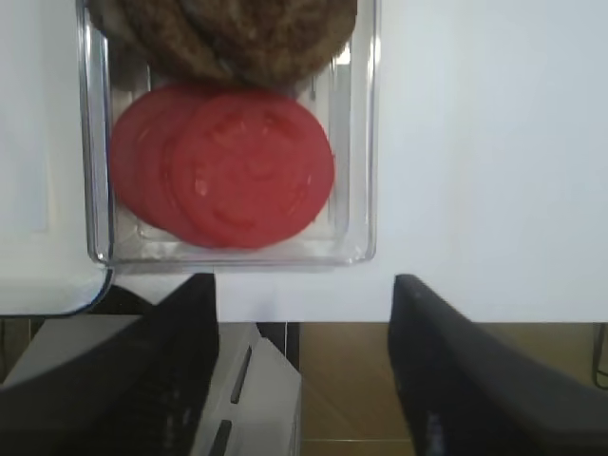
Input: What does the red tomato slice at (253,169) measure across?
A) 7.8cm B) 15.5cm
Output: A
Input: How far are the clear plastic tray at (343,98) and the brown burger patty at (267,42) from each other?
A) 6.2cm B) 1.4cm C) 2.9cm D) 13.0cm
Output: A
